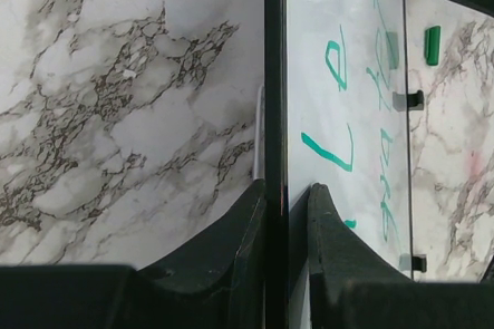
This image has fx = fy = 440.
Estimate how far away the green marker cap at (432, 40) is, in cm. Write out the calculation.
Physical size ≈ 4.0 cm
Endpoints: (432, 27), (432, 65)
Size in pixels = 65 − 27 = 38 px
Depth = focal length × physical size ÷ size in pixels = 440 × 4.0 ÷ 38 = 46.3 cm
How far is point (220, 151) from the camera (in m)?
0.323
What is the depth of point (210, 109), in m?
0.320
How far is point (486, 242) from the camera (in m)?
0.495
